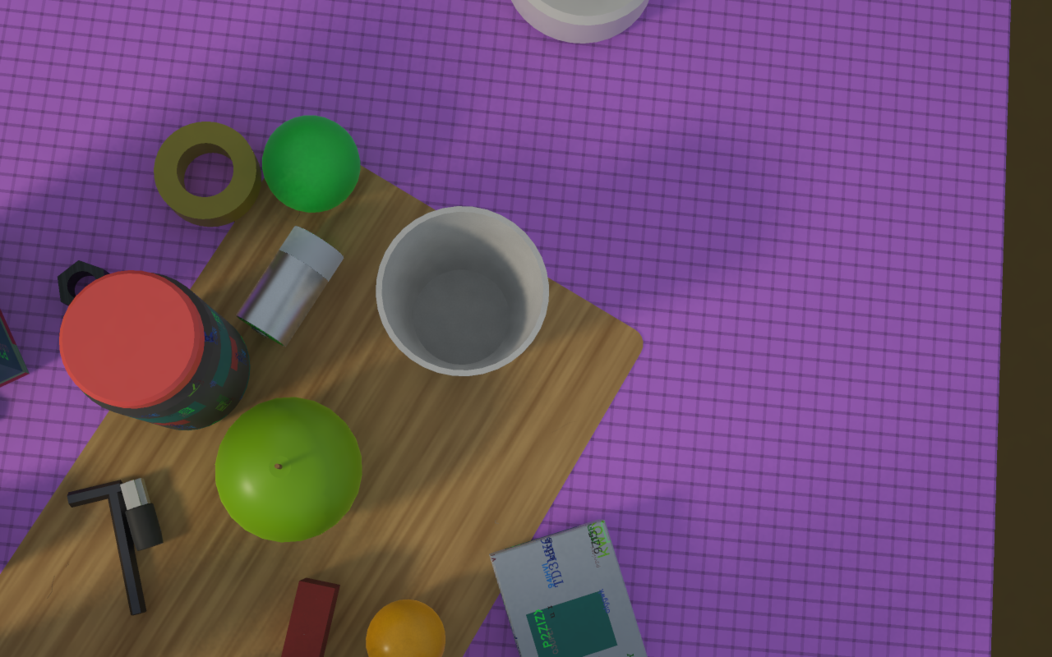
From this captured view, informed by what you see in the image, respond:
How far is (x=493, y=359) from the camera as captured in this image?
0.638 m

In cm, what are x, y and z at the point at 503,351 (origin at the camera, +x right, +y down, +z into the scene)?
(-1.2, 1.2, 64.7)

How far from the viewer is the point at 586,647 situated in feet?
2.090

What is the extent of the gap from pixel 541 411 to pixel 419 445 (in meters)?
0.073

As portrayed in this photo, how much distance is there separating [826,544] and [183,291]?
0.386 metres

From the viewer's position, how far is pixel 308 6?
0.714 m

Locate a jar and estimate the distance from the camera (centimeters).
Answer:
(154,351), 54.5 centimeters

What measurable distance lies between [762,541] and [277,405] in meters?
0.286

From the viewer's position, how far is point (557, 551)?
0.644 m

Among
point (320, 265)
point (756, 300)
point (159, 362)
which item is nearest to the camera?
point (159, 362)

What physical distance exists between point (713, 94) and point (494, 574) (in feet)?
1.038

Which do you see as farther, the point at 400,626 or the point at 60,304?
the point at 60,304

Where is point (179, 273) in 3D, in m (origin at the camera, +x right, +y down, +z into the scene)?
(-0.201, -0.032, 0.684)

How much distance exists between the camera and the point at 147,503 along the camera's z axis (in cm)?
65.3

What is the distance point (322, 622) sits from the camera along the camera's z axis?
0.629 metres

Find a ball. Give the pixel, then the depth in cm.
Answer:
[311, 163], 64.3 cm

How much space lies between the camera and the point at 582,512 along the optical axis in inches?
26.68

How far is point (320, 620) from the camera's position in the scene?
2.063 ft

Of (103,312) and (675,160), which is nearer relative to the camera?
(103,312)
